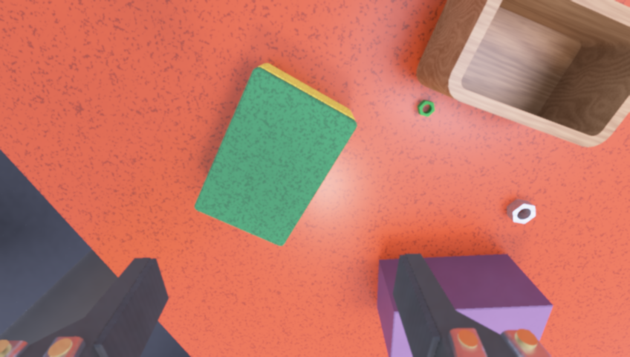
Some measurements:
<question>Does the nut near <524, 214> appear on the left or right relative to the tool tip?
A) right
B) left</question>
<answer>A)</answer>
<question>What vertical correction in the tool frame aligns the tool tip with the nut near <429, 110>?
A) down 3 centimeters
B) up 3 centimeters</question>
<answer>B)</answer>
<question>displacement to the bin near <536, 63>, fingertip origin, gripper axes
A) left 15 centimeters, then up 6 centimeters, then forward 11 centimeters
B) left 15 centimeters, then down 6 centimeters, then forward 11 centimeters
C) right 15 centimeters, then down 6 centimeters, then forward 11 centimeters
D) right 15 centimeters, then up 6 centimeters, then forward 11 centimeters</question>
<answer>D)</answer>
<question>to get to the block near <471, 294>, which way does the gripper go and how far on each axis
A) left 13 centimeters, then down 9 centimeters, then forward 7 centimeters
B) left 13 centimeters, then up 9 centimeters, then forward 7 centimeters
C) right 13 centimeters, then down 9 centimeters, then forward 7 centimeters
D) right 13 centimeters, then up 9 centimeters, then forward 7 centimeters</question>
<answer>C)</answer>
